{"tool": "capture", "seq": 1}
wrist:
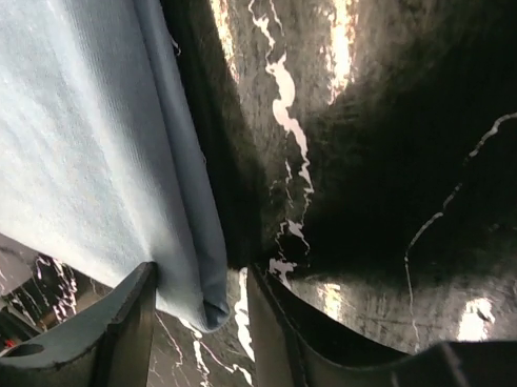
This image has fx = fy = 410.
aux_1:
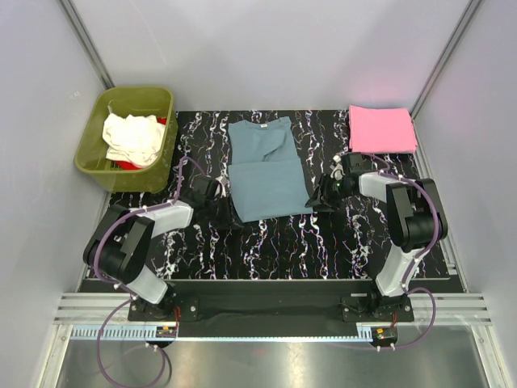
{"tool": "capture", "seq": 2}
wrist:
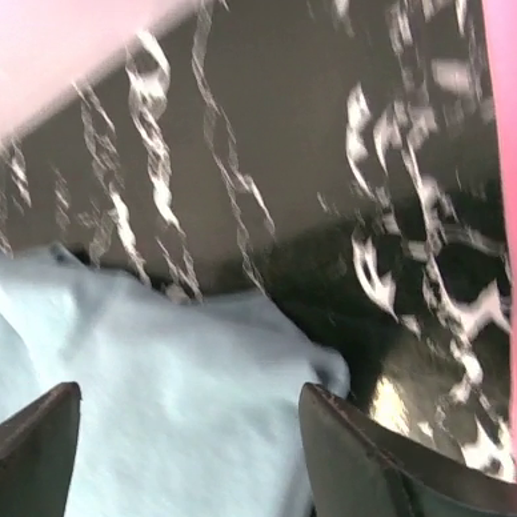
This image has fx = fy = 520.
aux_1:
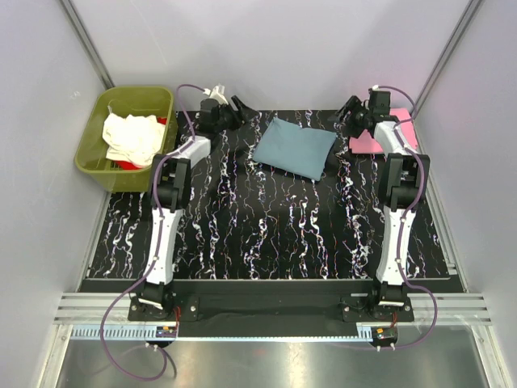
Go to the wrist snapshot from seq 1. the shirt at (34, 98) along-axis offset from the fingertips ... 6 cm
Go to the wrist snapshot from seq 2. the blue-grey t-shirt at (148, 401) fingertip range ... 8 cm
